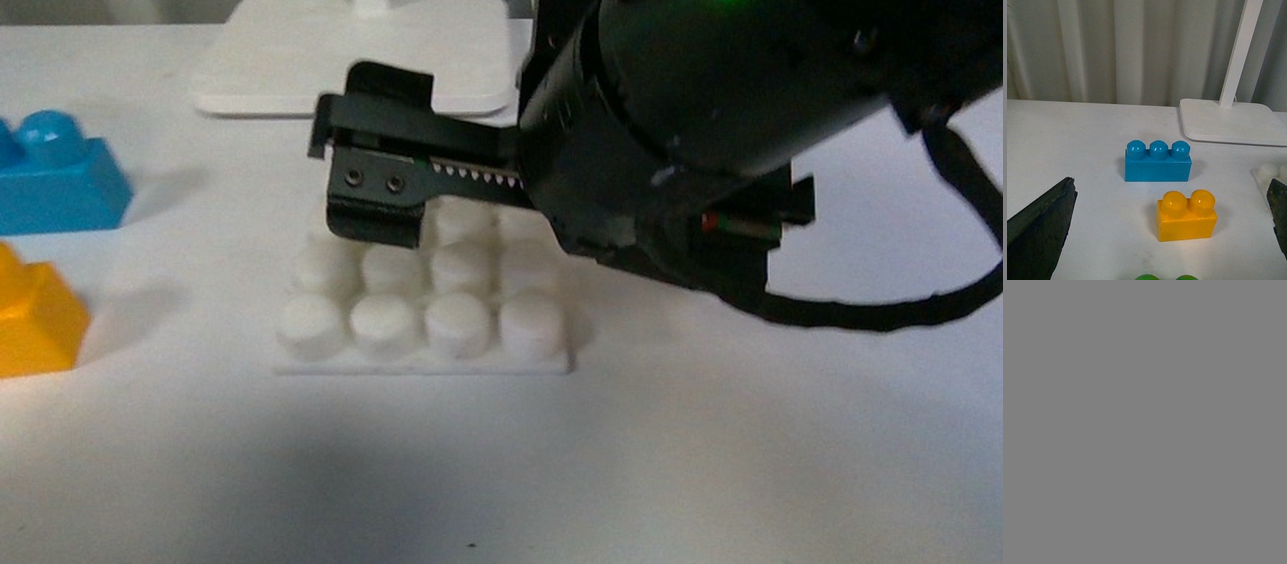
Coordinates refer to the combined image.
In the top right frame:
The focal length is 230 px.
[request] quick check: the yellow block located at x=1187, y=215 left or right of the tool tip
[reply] Right
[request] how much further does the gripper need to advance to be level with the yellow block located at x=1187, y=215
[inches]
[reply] 4.0 inches
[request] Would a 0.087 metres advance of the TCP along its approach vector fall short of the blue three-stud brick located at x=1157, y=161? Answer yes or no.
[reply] Yes
